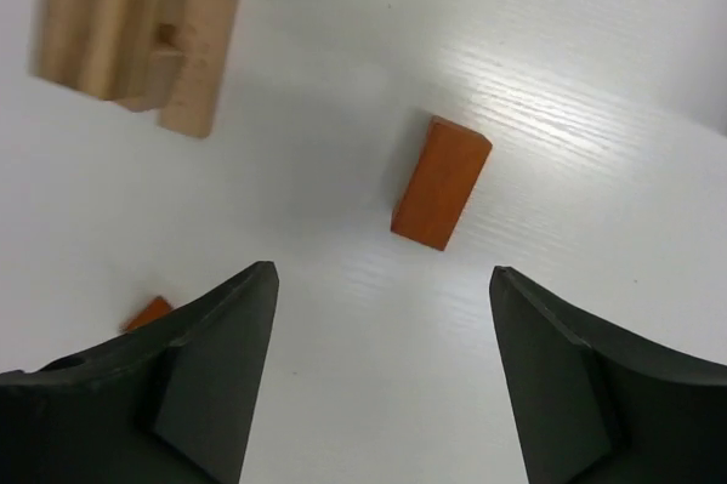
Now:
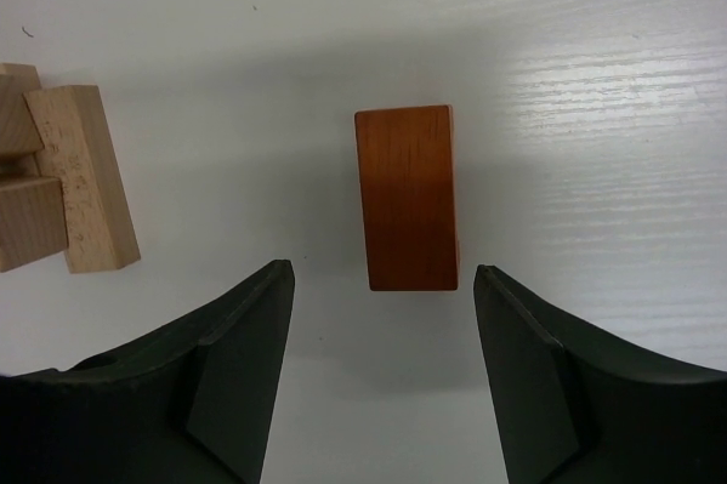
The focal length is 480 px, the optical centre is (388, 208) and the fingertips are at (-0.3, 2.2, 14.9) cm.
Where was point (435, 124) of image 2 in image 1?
[480, 152]
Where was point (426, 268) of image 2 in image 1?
[430, 233]
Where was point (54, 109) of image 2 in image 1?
[206, 2]
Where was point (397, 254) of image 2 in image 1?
[417, 217]
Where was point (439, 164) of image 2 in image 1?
[470, 178]
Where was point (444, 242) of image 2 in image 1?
[450, 222]
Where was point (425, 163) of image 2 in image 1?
[462, 173]
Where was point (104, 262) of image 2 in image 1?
[191, 129]
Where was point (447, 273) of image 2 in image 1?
[441, 241]
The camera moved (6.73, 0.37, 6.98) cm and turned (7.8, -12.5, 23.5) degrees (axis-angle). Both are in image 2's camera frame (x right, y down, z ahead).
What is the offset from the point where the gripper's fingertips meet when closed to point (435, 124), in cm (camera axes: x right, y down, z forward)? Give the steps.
In image 1: (480, 152)
Lens distortion: small
Corrected for the turn = (480, 152) rotated by (-7.8, 12.5, -23.5) degrees = (571, 159)
Parallax in x = 571 − 435 = 136 px
Pixels from centre = 571 − 388 = 183 px
Depth = (focal length × move right − pixels from centre × move ahead) / parallax = (480 × 6.73 − 183 × 6.98) / 136 = (3230.4 − 1277.34) / 136 = 1953.06 / 136 = 14.4 cm
Right of the camera = (x − centre x) × depth / focal length = (435 − 388) × 14.4 / 480 = 1.4 cm
Down from the camera = (y − centre y) × depth / focal length = (124 − 208) × 14.4 / 480 = -2.5 cm
Offset = (right, down, depth) − fingertips = (1.4, -2.5, 14.4) − (-0.3, 2.2, 14.9) = (1.7, -4.7, -0.5) cm
Between the fingers? no
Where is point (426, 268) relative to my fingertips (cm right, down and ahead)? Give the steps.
In image 1: (430, 233)
Lens distortion: small
Corrected for the turn = (430, 233) rotated by (-7.8, 12.5, -23.5) degrees = (559, 258)
Parallax in x = 559 − 426 = 133 px
Pixels from centre = 559 − 388 = 171 px
Depth = (focal length × move right − pixels from centre × move ahead) / parallax = (480 × 6.73 − 171 × 6.98) / 133 = (3230.4 − 1193.58) / 133 = 2036.82 / 133 = 15.3 cm
Right of the camera = (x − centre x) × depth / focal length = (426 − 388) × 15.3 / 480 = 1.2 cm
Down from the camera = (y − centre y) × depth / focal length = (268 − 208) × 15.3 / 480 = 1.9 cm
Offset = (right, down, depth) − fingertips = (1.2, 1.9, 15.3) − (-0.3, 2.2, 14.9) = (1.5, -0.3, 0.4) cm
Between the fingers? yes
